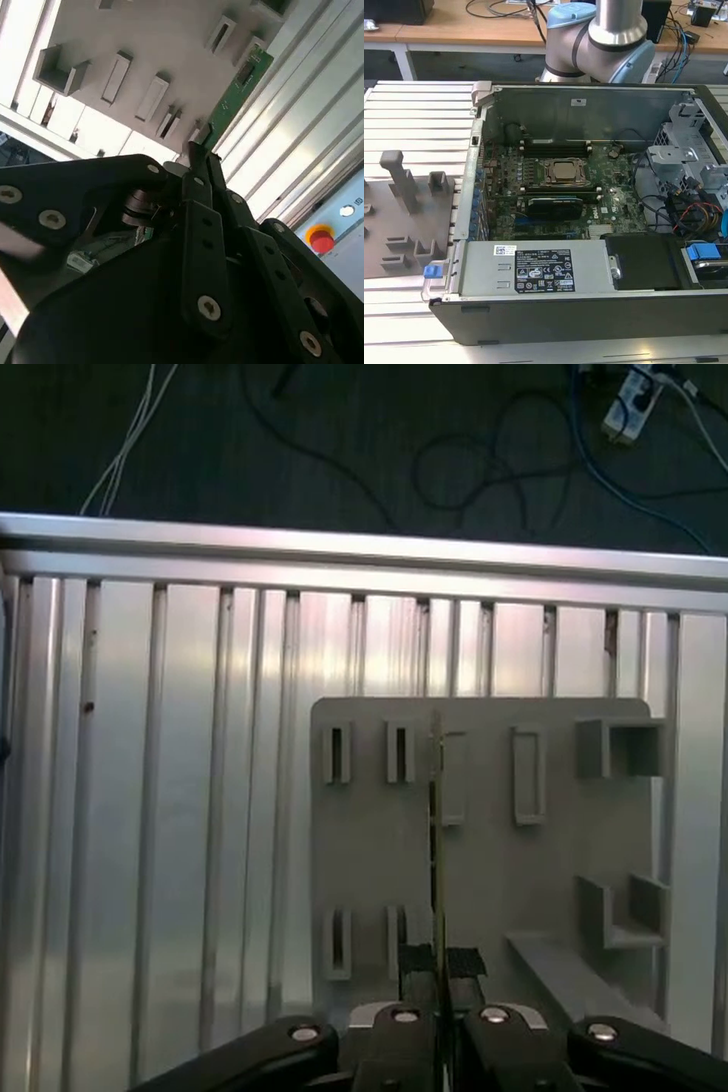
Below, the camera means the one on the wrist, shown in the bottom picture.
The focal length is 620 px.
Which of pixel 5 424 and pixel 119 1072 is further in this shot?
pixel 5 424

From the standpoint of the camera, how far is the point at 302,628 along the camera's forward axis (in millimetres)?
375

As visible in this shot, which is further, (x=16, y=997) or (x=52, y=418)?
(x=52, y=418)

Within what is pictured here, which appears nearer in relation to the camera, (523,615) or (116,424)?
(523,615)

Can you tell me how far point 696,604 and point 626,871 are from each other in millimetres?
173

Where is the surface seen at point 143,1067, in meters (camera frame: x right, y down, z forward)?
(-0.131, 0.202, 0.364)

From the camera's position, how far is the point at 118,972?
0.37 meters

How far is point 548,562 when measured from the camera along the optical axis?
0.37 meters

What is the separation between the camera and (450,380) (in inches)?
47.45

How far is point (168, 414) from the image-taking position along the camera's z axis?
1.21 meters

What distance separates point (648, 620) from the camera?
37.5 cm

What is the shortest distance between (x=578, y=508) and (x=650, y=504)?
0.493 ft

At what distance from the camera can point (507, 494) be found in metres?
1.20

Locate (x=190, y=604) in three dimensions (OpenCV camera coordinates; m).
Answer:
(-0.104, -0.075, 0.376)

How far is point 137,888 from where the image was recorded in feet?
1.21

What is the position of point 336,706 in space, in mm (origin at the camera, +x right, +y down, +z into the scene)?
(-16, -13, 366)

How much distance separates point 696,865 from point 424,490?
100.1cm

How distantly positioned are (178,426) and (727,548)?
44.26 inches

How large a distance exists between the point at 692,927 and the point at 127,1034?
1.147 ft

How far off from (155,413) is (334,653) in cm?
108.3

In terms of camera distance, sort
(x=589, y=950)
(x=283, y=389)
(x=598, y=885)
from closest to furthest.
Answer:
(x=598, y=885)
(x=589, y=950)
(x=283, y=389)

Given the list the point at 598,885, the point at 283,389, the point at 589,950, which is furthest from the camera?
the point at 283,389

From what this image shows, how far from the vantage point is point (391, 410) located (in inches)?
47.41
